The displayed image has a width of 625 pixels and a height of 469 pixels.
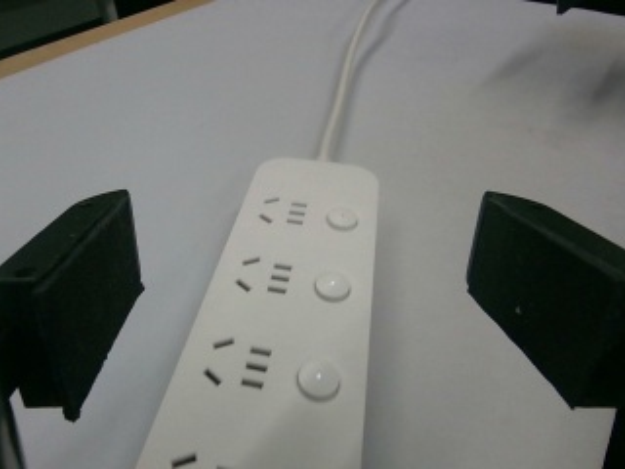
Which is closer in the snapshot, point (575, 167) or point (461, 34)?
point (575, 167)

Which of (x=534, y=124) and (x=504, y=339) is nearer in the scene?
(x=504, y=339)

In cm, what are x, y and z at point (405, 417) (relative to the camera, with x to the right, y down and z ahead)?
(3.6, 7.3, 17.2)

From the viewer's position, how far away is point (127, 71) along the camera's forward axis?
0.404m

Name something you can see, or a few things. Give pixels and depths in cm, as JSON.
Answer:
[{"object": "power strip", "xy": [290, 323], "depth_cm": 16.6}]

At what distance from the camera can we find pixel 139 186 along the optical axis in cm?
27.2

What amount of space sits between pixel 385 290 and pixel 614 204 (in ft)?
0.535

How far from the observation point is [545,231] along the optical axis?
0.085m

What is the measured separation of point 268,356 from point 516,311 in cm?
9.1

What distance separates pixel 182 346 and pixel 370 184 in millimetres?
126

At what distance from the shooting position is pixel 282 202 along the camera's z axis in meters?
0.217

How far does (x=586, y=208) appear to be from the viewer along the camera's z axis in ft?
0.888

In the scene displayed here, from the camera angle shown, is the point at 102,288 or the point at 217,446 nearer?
the point at 102,288

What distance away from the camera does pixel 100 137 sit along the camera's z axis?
1.032 ft

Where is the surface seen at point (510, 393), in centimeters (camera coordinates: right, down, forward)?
(8.1, 6.6, 18.2)

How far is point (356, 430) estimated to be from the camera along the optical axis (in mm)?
137

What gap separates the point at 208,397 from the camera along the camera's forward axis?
142mm

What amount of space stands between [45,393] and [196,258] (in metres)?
0.160
